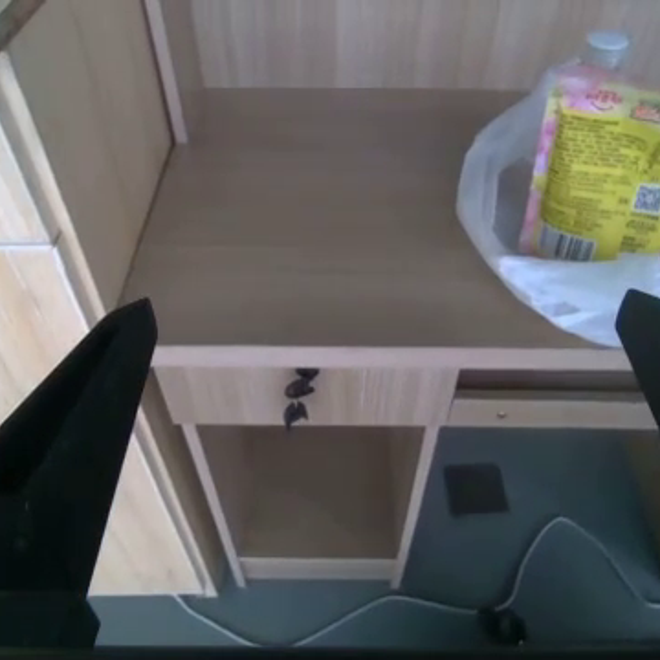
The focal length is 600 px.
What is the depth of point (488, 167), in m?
0.63
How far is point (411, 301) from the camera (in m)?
0.57
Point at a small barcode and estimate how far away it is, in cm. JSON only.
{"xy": [561, 246], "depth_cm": 56.7}
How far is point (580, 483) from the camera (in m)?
1.16
